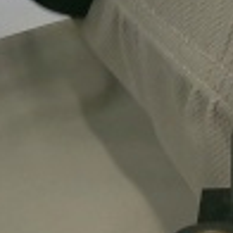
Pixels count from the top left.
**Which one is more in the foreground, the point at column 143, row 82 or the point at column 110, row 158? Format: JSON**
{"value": "point at column 143, row 82"}

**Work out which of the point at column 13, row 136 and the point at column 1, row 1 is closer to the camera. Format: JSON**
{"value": "point at column 13, row 136"}

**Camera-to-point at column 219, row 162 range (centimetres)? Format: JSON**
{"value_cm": 12}

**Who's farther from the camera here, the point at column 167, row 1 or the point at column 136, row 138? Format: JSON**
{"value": "point at column 136, row 138"}

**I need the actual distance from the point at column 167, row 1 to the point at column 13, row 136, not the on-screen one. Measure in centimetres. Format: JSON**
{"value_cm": 9}

